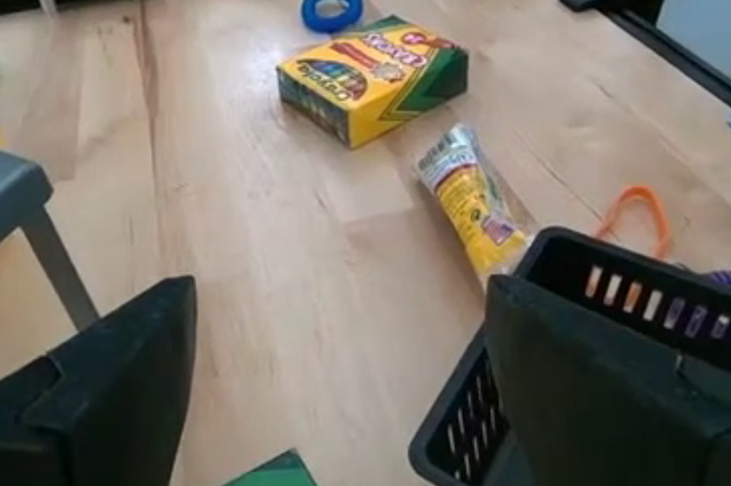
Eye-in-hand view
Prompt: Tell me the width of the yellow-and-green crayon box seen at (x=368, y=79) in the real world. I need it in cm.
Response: approx. 10.2 cm

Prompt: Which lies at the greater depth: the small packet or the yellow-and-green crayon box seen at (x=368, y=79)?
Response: the yellow-and-green crayon box

